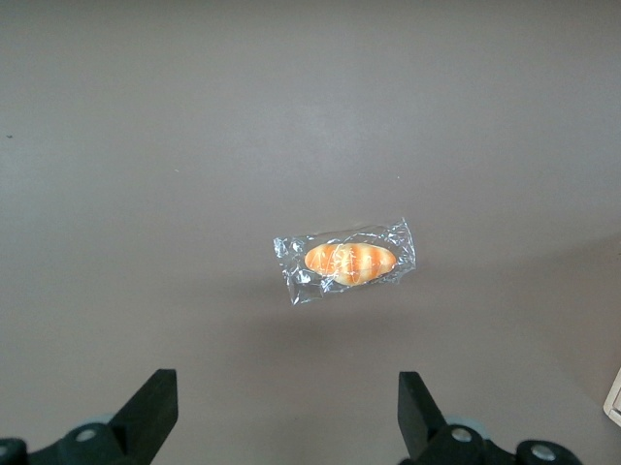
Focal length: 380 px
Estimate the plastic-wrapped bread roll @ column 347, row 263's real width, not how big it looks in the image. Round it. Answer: 0.06 m
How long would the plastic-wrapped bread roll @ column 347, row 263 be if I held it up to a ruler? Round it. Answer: 0.13 m
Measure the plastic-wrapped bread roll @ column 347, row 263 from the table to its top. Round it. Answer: 0.02 m
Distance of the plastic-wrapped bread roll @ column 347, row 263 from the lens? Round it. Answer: 0.55 m
